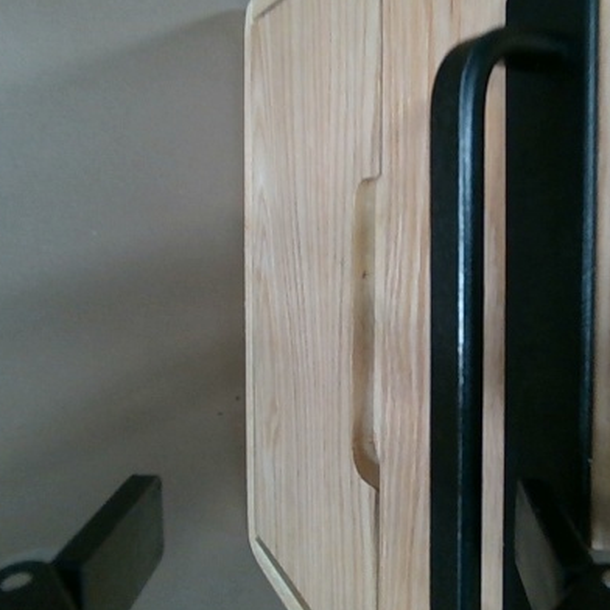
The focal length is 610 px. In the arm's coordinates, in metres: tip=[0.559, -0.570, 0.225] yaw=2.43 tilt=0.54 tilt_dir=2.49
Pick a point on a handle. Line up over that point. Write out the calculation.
Handle: at (546, 44)
Spot straight below the gripper: (159, 311)
Error right in the picture ≈ 0.045 m
Error up in the picture ≈ 0.106 m
Picture right, in the arm's axes = (cos(yaw), sin(yaw)) = (cos(2.43), sin(2.43)) = (-0.757, 0.653)
Picture up, in the arm's axes = (-sin(yaw), cos(yaw)) = (-0.653, -0.757)
Move = error right × picture right + error up × picture up = 0.045 × (-0.757, 0.653) + 0.106 × (-0.653, -0.757) = (-0.103, -0.051) m
New position = tip + move = (0.559, -0.570) + (-0.103, -0.051) = (0.456, -0.621) m
Distance to move = √((-0.103)² + (-0.051)²) = 0.115 m
Lined up already (within 0.02 m)? 0.115 ≥ 0.02, so no
